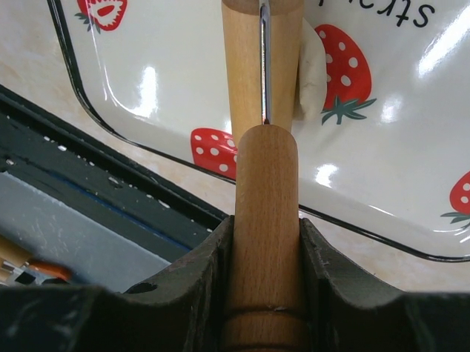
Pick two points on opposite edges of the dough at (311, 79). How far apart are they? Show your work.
Actual size ~ 5.0 cm
Edges: (308, 119), (316, 33)
Size in pixels = sqrt((316 - 308)**2 + (119 - 33)**2) = 86 px
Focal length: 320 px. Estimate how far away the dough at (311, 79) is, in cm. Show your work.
Depth = focal length * actual size / size in pixels = 320 * 5.0 / 86 = 18.6 cm
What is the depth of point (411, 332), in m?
0.04
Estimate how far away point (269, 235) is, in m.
0.11
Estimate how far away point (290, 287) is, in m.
0.10
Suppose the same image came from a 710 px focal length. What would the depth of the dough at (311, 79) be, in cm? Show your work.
Depth = focal length * actual size / size in pixels = 710 * 5.0 / 86 = 41.3 cm
